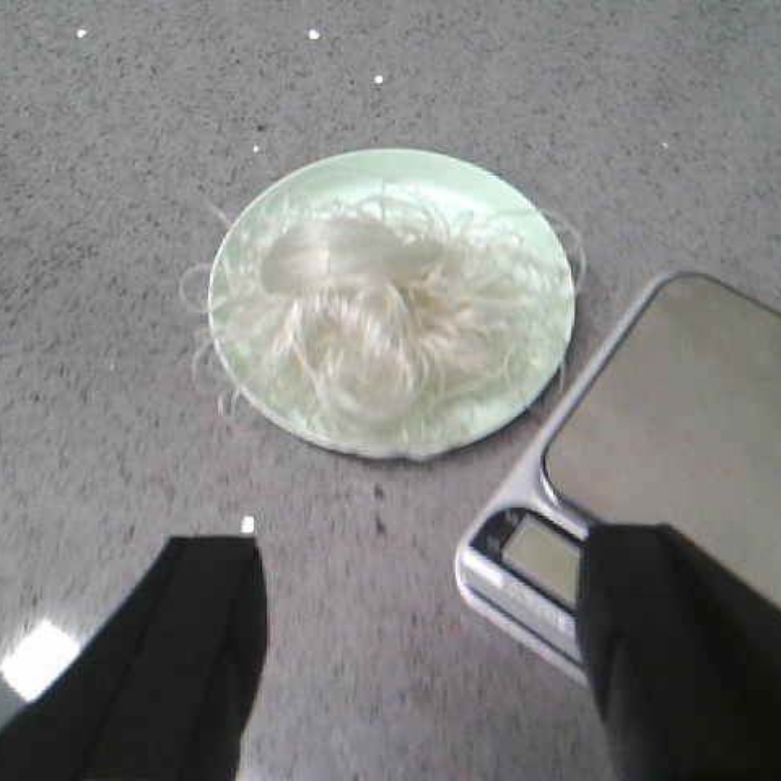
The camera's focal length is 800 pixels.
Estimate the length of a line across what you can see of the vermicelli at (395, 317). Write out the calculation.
Real size ≈ 17.2 cm
Edge pixels: (213, 301), (561, 332)
Size in the image = √((561 - 213)² + (332 - 301)²) = 349 px
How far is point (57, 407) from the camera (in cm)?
39.3
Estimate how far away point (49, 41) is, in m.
0.509
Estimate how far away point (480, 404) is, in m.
0.375
